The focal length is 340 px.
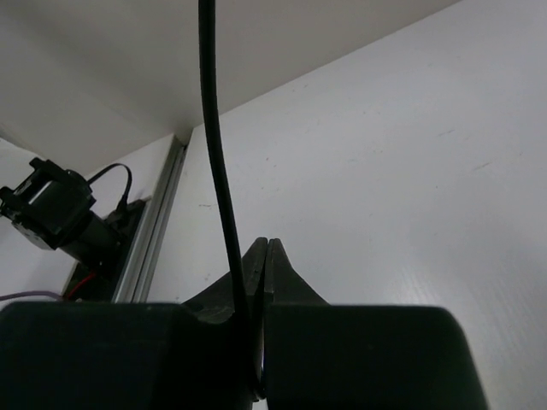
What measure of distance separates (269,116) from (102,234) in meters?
0.313

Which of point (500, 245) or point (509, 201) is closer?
point (500, 245)

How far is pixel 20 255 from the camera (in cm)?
62.3

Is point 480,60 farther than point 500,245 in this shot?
Yes

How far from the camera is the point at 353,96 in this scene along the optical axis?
0.492 metres

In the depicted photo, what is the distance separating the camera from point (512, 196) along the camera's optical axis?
276 millimetres

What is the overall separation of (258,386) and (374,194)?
29.7cm

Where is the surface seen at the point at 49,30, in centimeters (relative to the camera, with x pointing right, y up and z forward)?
(-37.5, 27.9, 53.6)

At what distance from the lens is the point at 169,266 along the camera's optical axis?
0.412m

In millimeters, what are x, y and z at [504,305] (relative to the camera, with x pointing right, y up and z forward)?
(152, -70, 225)

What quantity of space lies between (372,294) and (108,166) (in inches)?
23.14

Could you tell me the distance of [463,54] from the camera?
1.456 feet

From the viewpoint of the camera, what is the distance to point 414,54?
497mm

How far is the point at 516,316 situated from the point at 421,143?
202mm

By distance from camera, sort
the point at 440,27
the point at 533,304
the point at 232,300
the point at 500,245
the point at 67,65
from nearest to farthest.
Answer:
the point at 232,300 < the point at 533,304 < the point at 500,245 < the point at 440,27 < the point at 67,65

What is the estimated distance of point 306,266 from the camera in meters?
0.321

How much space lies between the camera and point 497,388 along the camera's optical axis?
19.7 cm

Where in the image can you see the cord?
(218, 171)
